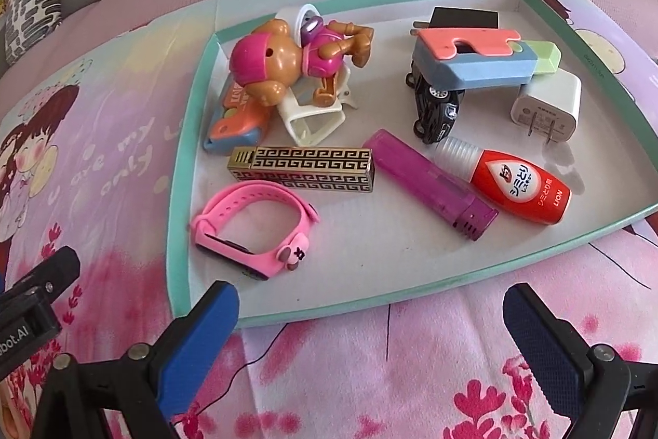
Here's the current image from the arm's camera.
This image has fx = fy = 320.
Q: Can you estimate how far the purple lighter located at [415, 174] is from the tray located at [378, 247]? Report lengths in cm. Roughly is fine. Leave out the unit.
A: 4
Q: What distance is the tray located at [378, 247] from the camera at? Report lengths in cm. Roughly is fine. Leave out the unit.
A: 16
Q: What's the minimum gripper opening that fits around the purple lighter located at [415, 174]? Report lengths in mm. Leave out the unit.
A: 19
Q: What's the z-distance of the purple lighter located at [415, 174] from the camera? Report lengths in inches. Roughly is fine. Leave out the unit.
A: 6
